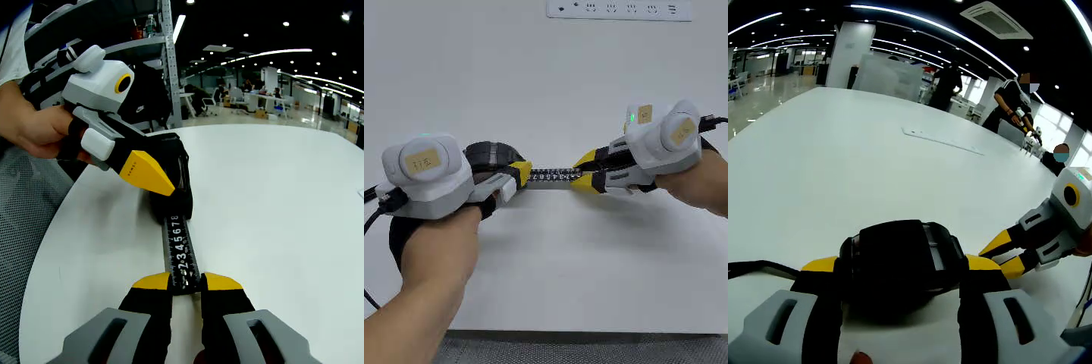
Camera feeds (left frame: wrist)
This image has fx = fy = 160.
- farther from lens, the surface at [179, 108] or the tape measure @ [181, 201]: The surface at [179, 108].
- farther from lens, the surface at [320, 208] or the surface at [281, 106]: The surface at [281, 106].
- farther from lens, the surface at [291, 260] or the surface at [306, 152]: The surface at [306, 152].
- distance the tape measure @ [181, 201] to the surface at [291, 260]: 13.5 centimetres.
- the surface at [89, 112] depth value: 13.4 centimetres.
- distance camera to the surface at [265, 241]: 14.5 centimetres.
